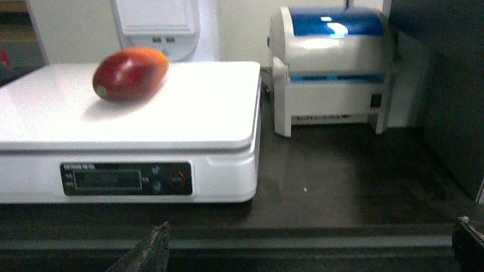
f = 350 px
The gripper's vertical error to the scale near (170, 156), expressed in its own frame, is 10 cm down.
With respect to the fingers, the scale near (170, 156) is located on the left.
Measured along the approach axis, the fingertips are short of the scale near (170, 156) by 21 cm.
